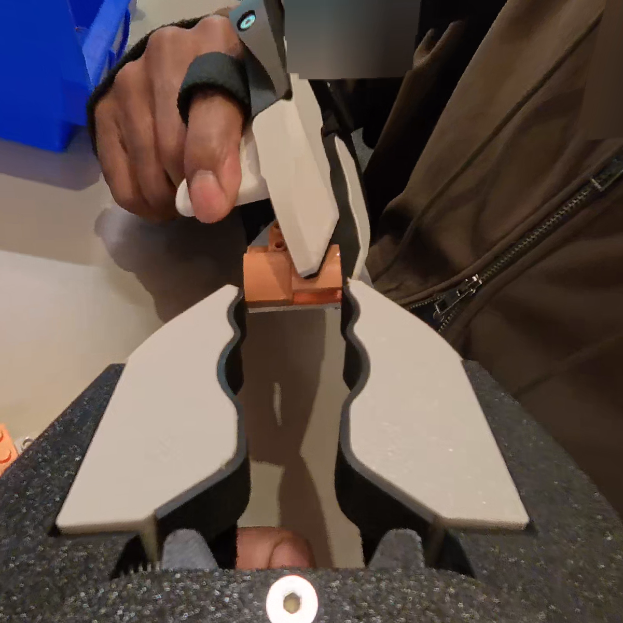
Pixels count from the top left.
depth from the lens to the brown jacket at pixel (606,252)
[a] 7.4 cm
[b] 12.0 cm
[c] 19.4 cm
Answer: c
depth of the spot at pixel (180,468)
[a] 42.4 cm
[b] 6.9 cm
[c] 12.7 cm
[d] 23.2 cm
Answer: b
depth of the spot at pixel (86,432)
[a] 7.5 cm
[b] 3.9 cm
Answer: a
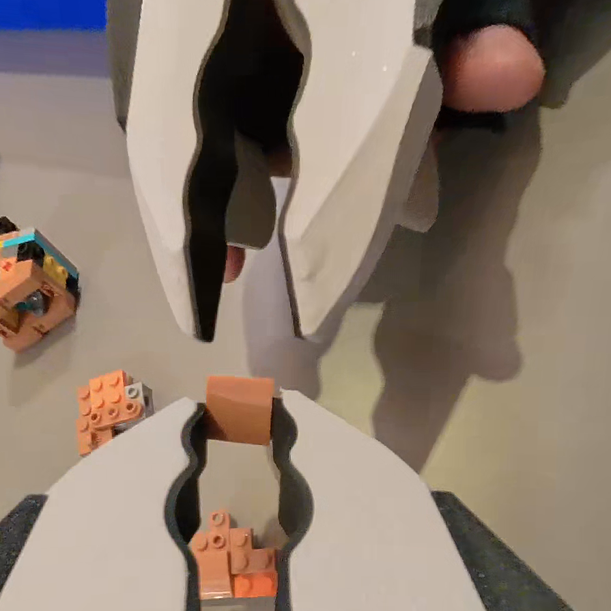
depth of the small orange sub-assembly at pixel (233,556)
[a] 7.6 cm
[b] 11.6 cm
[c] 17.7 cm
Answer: c
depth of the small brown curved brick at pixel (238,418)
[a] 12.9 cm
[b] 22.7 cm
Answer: a
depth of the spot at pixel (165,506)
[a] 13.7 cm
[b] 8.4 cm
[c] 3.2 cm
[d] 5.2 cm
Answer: b
